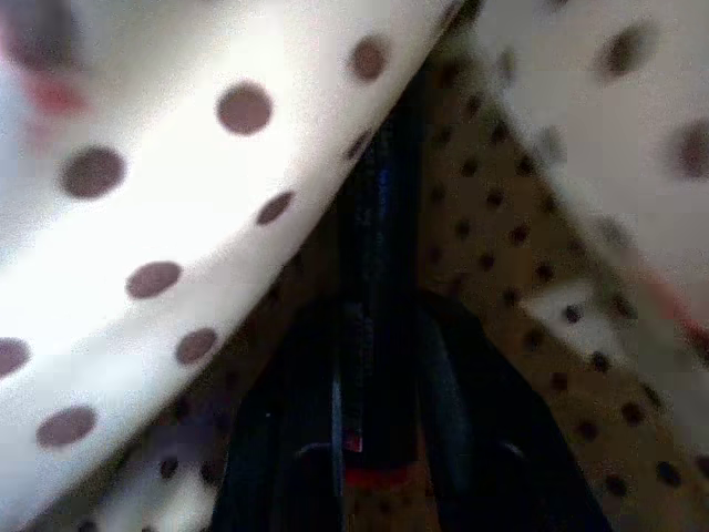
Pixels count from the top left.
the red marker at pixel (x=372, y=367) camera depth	88 mm
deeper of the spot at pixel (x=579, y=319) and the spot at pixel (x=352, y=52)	the spot at pixel (x=579, y=319)
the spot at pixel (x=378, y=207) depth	84 mm
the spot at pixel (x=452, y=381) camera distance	68 mm
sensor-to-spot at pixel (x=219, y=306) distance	64 mm
